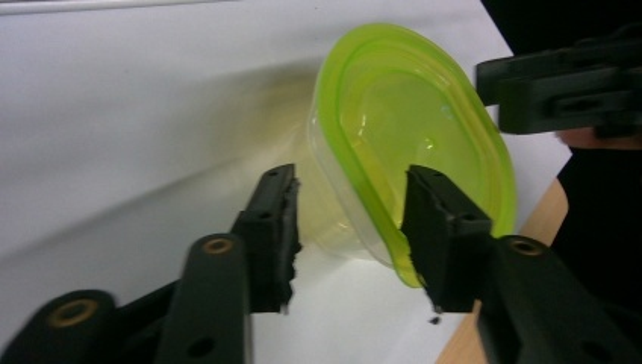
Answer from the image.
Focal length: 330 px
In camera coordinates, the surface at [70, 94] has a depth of 12.1 cm.
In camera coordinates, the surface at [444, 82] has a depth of 15.2 cm.
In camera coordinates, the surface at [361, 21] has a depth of 23.6 cm.
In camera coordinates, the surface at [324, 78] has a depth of 9.6 cm.
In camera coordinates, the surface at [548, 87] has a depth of 13.3 cm.
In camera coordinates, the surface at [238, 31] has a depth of 17.3 cm.
